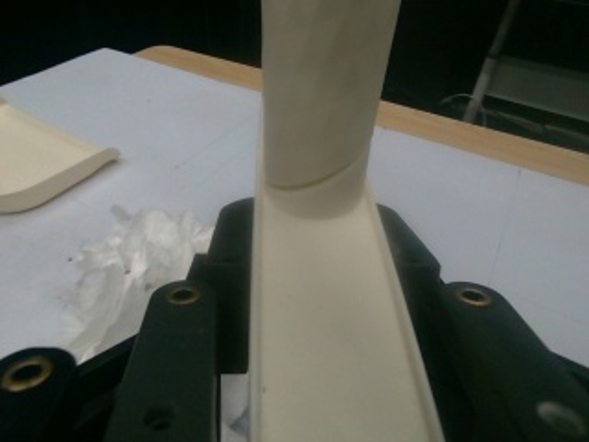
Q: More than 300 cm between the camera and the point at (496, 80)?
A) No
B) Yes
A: A)
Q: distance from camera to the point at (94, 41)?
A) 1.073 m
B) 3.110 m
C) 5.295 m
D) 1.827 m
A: A)
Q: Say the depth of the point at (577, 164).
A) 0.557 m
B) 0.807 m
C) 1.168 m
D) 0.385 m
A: D)
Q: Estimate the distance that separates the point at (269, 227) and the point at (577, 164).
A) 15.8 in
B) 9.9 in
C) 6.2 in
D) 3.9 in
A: A)
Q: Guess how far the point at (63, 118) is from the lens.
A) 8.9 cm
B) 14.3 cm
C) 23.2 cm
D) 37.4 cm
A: D)
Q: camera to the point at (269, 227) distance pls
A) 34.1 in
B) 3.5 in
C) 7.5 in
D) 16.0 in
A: B)
